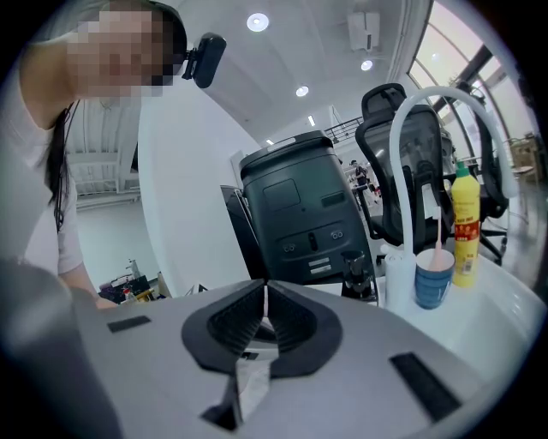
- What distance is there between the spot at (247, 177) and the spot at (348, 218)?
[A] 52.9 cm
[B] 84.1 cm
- A
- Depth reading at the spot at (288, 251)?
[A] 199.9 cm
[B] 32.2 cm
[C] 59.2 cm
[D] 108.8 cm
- C
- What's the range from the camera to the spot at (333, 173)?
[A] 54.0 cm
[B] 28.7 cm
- A
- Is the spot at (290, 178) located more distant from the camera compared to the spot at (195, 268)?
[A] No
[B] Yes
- B
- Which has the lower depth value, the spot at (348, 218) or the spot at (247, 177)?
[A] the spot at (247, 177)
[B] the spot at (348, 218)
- B
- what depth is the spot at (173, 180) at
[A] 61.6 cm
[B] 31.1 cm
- B
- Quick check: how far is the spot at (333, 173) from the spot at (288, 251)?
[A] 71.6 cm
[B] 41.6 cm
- B
